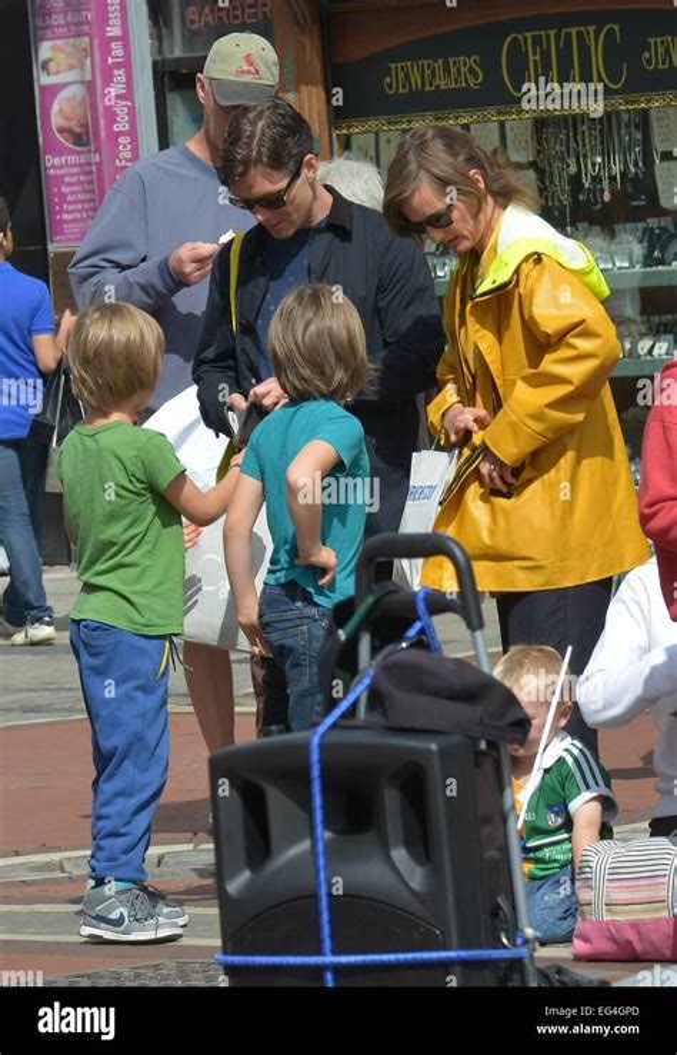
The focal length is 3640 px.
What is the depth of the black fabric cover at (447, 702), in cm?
640.1
